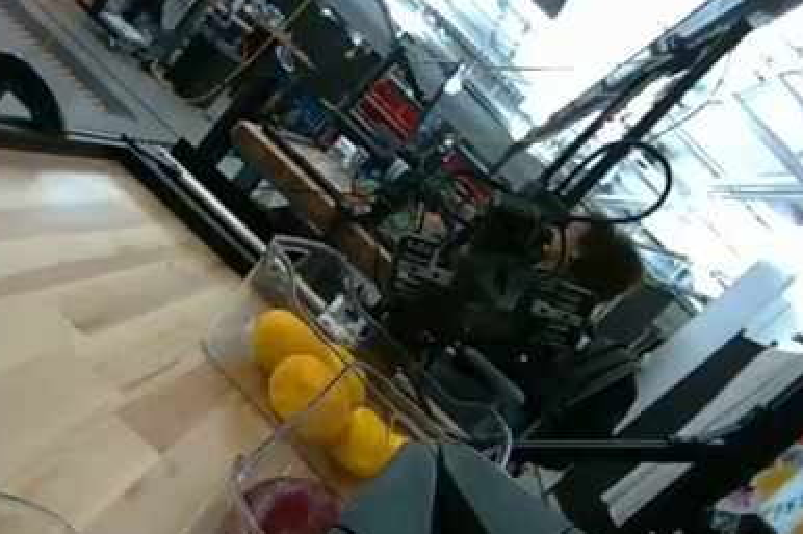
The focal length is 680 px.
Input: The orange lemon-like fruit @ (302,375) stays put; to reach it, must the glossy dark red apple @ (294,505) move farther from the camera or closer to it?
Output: farther
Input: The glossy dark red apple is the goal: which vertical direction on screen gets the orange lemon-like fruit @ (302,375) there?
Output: down
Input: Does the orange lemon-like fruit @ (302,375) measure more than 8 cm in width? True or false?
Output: false
